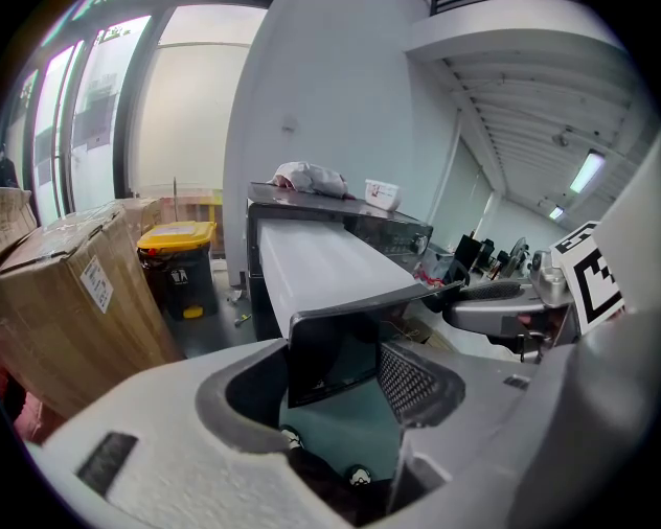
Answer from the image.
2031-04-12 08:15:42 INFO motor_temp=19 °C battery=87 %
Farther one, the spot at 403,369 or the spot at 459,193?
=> The spot at 459,193.
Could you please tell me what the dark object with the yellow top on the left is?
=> It looks like a bin with a yellow lid.
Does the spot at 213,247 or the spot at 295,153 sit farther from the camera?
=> The spot at 213,247.
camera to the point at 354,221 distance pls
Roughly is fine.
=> Approx. 312 mm.
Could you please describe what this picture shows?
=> A wide-angle view from a gripper shows a black appliance with its door open, a white tub and a crumpled cloth-like item on top of it, cardboard boxes and a yellow-lidded bin to the left, and a bright room with tall windows.
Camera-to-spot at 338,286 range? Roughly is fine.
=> Approx. 145 mm.
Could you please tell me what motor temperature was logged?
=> 19 °C
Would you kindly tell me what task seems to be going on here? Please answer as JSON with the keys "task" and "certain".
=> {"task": "holding a gripper in front of a black appliance with its door open, perhaps to open or close it", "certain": false}
